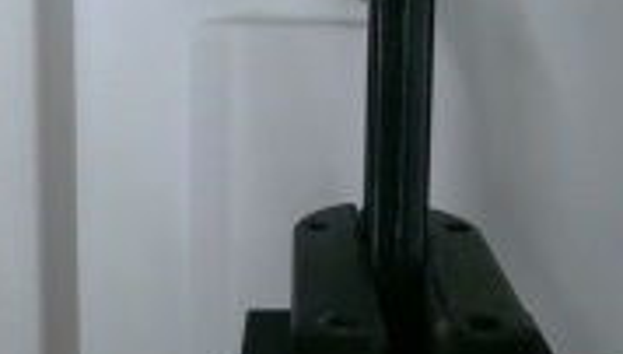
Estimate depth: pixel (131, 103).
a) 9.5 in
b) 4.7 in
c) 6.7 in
c) 6.7 in
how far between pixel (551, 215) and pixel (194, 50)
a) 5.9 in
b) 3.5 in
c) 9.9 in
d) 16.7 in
b) 3.5 in
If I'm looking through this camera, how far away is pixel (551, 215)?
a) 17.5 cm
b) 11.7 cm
a) 17.5 cm
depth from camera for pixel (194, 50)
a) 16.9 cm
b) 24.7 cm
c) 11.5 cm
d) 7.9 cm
a) 16.9 cm
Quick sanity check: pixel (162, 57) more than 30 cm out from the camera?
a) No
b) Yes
a) No
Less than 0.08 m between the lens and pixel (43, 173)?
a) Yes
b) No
b) No
